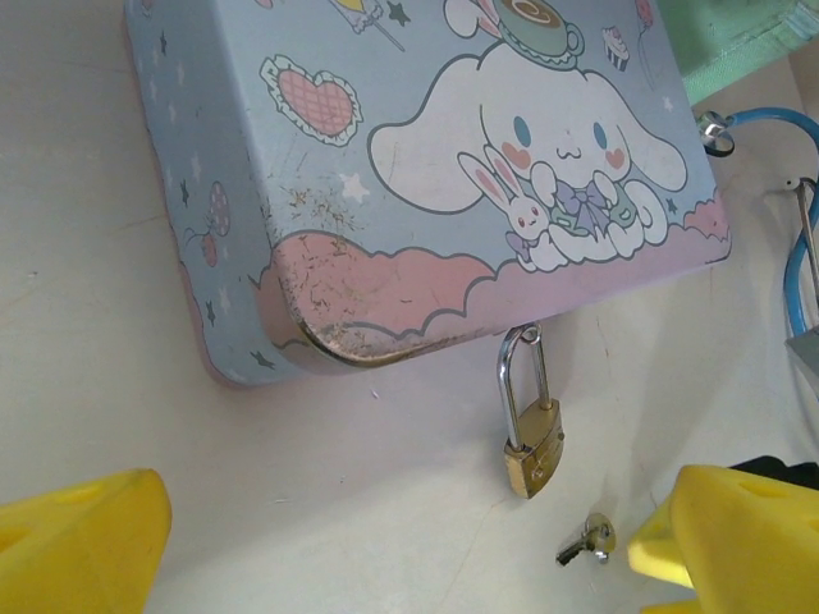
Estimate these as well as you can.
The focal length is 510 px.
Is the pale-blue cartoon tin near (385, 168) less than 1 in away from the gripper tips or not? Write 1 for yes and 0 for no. 0
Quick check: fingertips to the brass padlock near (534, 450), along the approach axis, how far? 6.9 cm or so.
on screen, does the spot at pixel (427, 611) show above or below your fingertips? The spot at pixel (427, 611) appears below the fingertips in the frame.
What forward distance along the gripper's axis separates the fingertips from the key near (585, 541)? That'd be 7.7 cm.
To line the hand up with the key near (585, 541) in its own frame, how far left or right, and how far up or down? The in-plane displacement from the gripper axis to the key near (585, 541) amounts to 7.1 cm to the right and 10.7 cm down.
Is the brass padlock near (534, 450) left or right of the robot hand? From what I can see, right.
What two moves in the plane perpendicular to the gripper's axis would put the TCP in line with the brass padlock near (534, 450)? It's 4.2 cm to the right and 5.1 cm down.
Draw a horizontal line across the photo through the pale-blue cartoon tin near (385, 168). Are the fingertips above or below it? The fingertips appear below the pale-blue cartoon tin near (385, 168) in the photo.
